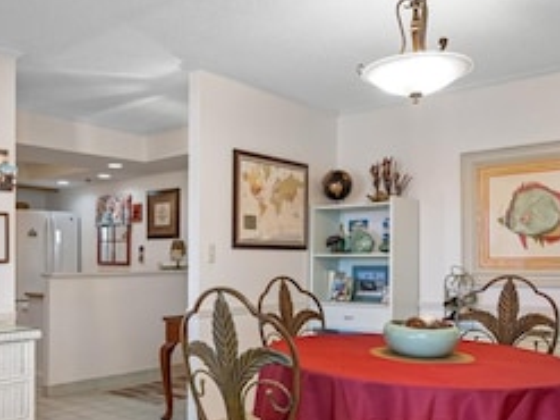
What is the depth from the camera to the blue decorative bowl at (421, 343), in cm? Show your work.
Edge pixels: (383, 336), (459, 341)
Physical size parallel to the image plane ≈ 29.8 cm
Size in pixels = √((459 - 383)² + (341 - 336)²) = 76 px
Focal length ≈ 580 px
Depth = focal length · physical size / size in pixels = 580 · 29.8 / 76 = 227.4 cm
